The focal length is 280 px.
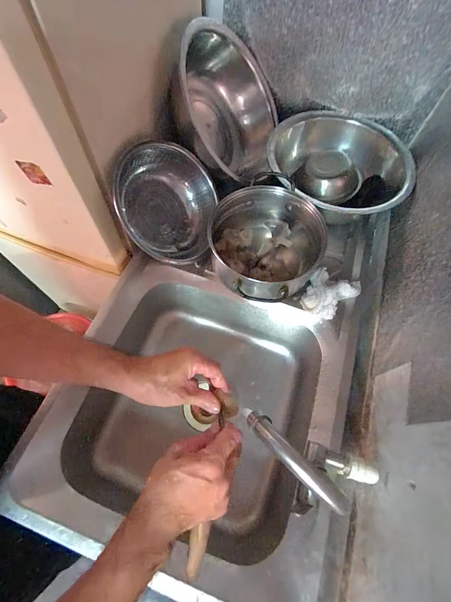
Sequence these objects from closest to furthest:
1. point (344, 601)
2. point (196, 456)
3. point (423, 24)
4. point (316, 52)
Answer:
1. point (196, 456)
2. point (344, 601)
3. point (423, 24)
4. point (316, 52)

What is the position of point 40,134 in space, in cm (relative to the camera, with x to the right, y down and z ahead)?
(-25.3, -22.7, 39.0)

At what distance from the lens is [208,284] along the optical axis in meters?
0.629

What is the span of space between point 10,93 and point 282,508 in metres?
0.781

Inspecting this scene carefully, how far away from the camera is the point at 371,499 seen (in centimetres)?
40.2

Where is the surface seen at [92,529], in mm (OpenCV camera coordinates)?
(-197, 338, 422)

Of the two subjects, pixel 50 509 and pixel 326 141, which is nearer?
pixel 50 509

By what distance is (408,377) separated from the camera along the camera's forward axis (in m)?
0.416

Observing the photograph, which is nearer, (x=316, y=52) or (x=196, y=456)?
(x=196, y=456)

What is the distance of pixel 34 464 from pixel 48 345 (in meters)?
0.278

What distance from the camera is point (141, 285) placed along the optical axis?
62.3 centimetres

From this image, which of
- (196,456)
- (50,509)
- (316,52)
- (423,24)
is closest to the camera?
(196,456)

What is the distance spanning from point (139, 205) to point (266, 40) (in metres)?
0.486

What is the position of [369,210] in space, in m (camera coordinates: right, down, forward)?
(0.304, -0.189, 0.600)

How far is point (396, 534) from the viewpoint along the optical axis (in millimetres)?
332

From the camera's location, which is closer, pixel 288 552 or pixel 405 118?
pixel 288 552

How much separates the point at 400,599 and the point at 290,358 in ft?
1.407

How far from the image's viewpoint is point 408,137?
2.460ft

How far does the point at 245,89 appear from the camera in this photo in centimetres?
66.9

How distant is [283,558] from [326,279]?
48.7 cm

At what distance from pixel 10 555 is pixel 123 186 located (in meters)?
0.648

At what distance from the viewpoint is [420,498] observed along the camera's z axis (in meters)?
0.312

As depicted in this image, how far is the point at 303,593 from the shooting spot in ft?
1.309
